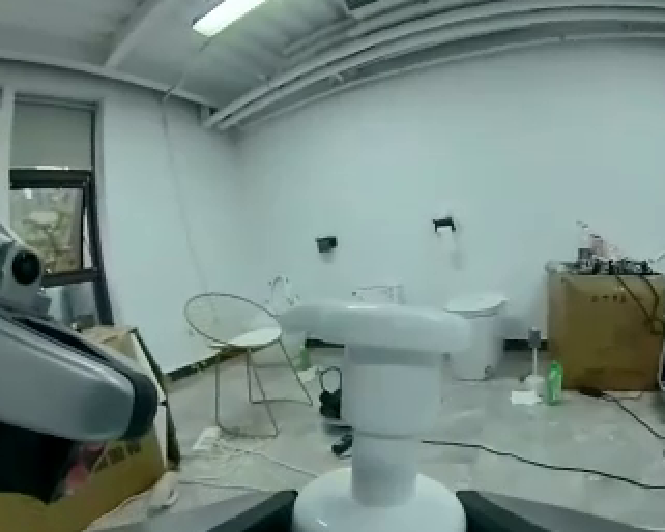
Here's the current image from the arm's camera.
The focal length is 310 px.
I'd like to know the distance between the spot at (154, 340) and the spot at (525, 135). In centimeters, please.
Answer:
349.9 centimeters
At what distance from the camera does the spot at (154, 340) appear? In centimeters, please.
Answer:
259.2 centimeters
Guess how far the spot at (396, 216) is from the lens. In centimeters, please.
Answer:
270.4 centimeters
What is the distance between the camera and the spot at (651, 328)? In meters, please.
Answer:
1.098 meters
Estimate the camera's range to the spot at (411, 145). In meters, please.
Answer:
2.609 meters
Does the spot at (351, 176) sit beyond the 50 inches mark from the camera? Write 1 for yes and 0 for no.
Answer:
1
